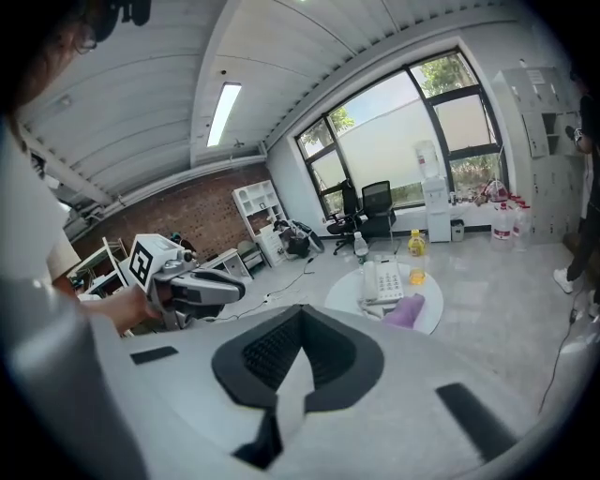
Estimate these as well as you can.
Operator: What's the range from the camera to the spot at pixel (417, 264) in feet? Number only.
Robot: 1.5
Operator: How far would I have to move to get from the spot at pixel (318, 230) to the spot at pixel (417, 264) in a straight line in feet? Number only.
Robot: 10.0
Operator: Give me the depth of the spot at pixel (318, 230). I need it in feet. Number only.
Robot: 11.5
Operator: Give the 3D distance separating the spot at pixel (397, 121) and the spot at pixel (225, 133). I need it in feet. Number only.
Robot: 10.1
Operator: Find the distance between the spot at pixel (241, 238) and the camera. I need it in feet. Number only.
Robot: 10.6
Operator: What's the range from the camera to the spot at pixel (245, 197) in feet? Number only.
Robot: 10.2
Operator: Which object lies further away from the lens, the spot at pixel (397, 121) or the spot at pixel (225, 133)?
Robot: spot at pixel (225, 133)
